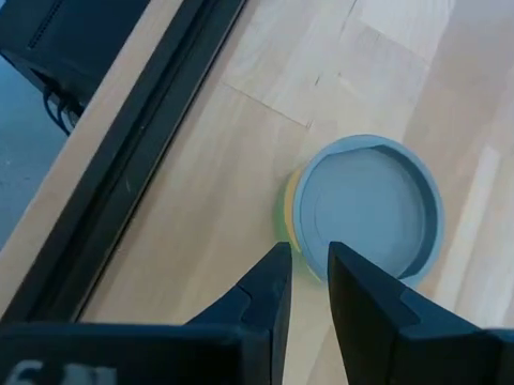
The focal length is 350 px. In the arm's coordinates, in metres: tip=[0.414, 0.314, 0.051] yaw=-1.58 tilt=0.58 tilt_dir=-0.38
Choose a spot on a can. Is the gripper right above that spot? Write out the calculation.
Can: at (367, 210)
Going straight down, the gripper lands at: (273, 258)
Gap right in the image ≈ 0.033 m
Gap up in the image ≈ 0.019 m
Image right, in the arm's axes = (cos(yaw), sin(yaw)) = (cos(-1.58), sin(-1.58)) = (-0.009, -1.000)
Image up, in the arm's axes = (-sin(yaw), cos(yaw)) = (1.000, -0.009)
Move = gap right × image right + gap up × image up = 0.033 × (-0.009, -1.000) + 0.019 × (1.000, -0.009) = (0.019, -0.033) m
Target = tip + move = (0.414, 0.314) + (0.019, -0.033) = (0.433, 0.281) m
Distance to move = √(0.019² + (-0.033)²) = 0.038 m
Lined up (within 0.02 m)? 0.038 ≥ 0.02, so no
